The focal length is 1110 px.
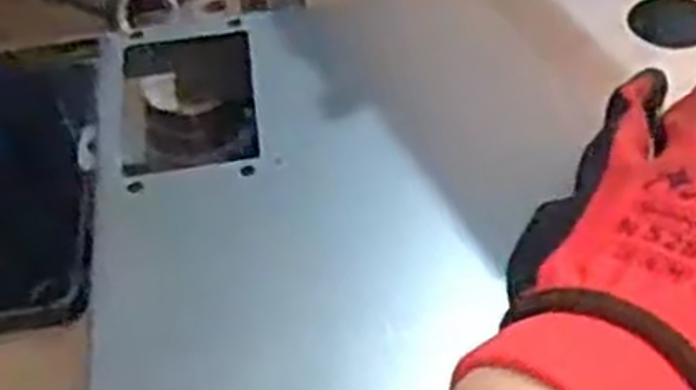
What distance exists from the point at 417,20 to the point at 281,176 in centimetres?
9.0

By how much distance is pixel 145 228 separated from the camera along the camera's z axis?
0.346 meters

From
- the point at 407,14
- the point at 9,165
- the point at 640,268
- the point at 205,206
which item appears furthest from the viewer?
the point at 9,165

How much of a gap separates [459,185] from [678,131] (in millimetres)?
69

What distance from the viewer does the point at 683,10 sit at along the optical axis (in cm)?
40.5

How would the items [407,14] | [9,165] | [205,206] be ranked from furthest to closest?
[9,165] > [407,14] > [205,206]

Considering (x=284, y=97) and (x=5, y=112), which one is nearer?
(x=284, y=97)

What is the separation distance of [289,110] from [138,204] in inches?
2.42

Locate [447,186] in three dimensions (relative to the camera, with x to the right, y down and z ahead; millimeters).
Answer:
(31, -3, 347)

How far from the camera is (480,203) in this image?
0.336 meters

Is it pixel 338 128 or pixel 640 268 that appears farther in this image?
pixel 338 128

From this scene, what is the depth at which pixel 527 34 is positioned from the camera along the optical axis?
0.401 meters

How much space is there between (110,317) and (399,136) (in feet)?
0.359

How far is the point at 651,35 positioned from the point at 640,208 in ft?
0.446

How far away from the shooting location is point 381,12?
41.7 centimetres

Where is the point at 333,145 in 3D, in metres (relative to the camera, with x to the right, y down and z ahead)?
(-0.005, -0.016, 0.368)

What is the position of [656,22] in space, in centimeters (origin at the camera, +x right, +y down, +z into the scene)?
(11.3, -6.3, 40.1)

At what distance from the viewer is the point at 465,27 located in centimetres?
40.6

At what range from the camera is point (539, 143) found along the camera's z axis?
35.4 cm

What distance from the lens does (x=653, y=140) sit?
1.042 ft

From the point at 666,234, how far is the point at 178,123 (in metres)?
0.249

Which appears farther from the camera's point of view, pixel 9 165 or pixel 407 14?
pixel 9 165

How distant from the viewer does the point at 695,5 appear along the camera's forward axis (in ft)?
1.328
